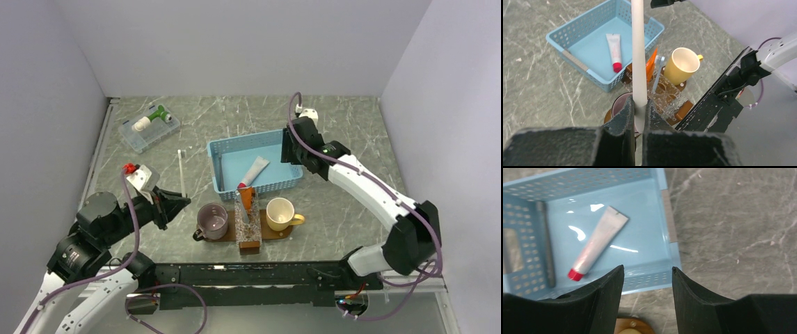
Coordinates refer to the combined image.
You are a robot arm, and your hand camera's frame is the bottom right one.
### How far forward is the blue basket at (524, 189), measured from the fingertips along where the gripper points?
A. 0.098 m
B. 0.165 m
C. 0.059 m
B. 0.165 m

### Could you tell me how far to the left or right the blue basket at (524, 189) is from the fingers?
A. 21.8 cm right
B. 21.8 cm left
B. 21.8 cm left

